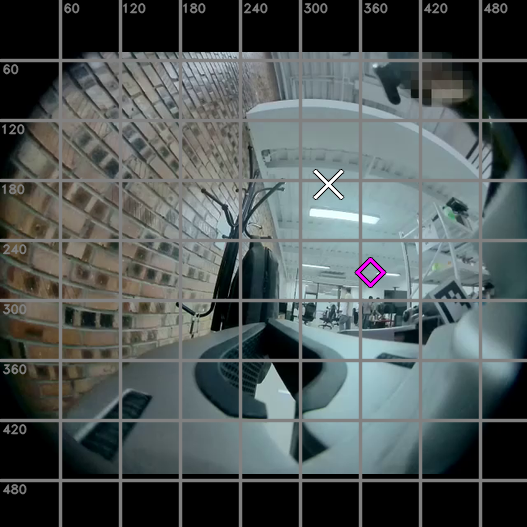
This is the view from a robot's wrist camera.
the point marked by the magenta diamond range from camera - 3.15 meters
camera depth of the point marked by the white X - 1.55 meters
